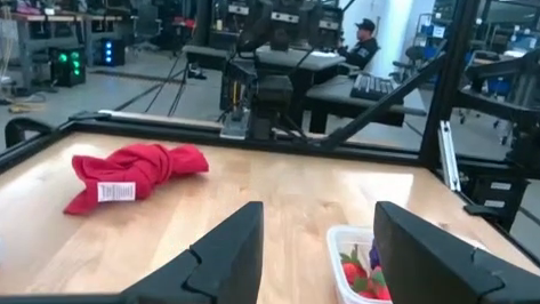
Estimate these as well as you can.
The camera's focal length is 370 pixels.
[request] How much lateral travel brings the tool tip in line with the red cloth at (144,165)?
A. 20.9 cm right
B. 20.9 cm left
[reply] B
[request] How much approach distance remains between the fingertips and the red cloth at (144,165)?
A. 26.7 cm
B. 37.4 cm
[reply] B
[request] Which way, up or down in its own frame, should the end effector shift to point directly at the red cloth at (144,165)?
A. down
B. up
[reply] A
